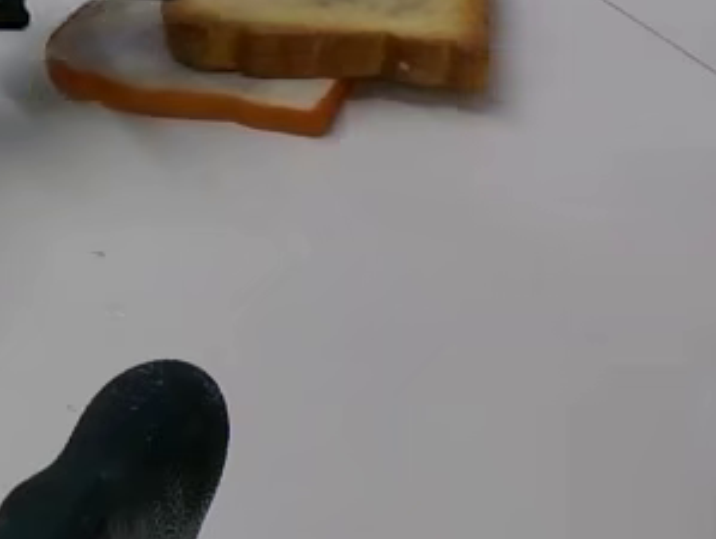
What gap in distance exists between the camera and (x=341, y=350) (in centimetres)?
28.6

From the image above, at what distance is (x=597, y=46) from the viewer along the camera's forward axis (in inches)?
16.62

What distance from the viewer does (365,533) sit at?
23.5 centimetres

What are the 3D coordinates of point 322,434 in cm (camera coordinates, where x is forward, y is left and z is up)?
(26.1, 1.0, -4.6)

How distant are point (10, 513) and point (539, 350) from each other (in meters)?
0.224

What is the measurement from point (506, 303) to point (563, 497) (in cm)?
7.7

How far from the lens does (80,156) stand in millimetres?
378

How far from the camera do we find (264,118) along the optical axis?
0.384 m

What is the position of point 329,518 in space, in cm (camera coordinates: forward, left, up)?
(23.9, 0.7, -6.4)

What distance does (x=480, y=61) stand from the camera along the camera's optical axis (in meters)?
0.380

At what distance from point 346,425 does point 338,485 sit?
0.021m

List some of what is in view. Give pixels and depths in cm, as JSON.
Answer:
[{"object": "paler slice", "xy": [176, 80], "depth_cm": 39.7}]

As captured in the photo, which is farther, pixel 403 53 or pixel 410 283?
pixel 403 53

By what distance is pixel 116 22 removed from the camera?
439mm

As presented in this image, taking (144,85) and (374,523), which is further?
(144,85)

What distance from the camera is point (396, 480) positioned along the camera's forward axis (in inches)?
9.73

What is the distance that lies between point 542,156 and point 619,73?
0.073 m

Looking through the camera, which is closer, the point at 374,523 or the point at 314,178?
the point at 374,523
